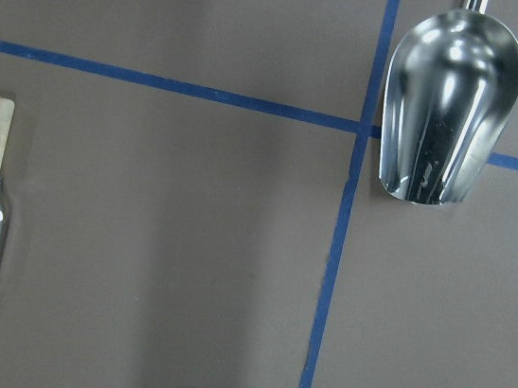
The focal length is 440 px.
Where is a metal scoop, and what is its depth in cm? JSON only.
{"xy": [455, 80], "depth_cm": 33.0}
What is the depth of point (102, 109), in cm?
36.6
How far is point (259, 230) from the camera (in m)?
0.361
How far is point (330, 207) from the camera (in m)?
0.360
